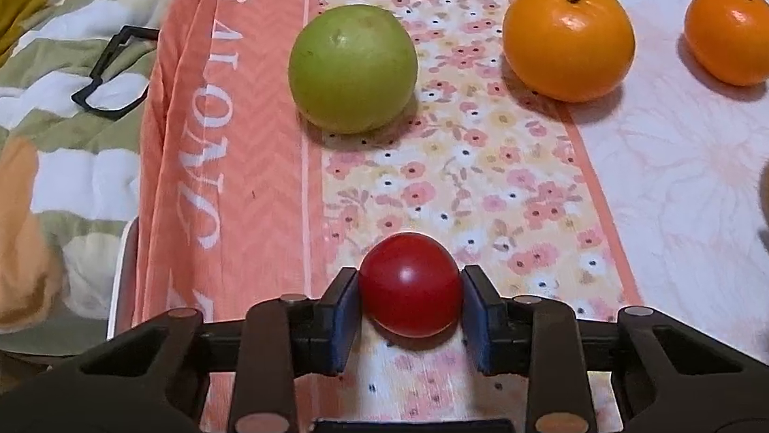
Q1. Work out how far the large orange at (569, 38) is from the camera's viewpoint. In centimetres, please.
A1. approximately 19.1 cm

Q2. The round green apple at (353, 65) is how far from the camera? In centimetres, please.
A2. approximately 18.3 cm

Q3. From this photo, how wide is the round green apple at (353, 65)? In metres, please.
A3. approximately 0.050 m

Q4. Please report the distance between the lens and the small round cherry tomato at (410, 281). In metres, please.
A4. approximately 0.138 m

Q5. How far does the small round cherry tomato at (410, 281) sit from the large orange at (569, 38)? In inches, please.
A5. approximately 4.6 in

